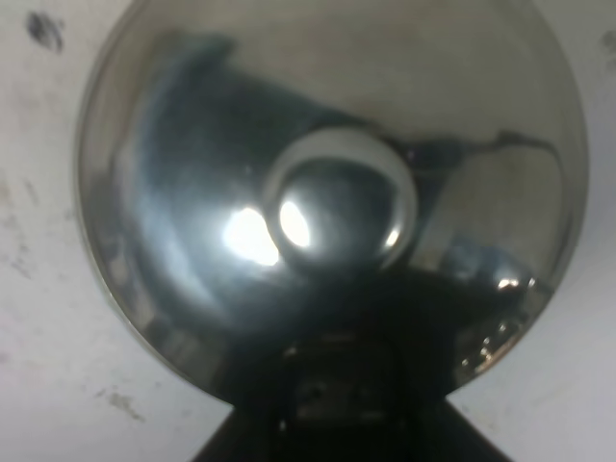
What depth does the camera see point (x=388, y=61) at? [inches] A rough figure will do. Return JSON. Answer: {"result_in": 7}
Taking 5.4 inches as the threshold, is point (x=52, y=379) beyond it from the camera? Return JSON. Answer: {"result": true}
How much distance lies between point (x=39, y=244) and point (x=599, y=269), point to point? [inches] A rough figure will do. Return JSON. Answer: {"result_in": 7}
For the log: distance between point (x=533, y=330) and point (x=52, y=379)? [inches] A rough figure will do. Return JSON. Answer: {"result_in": 6}
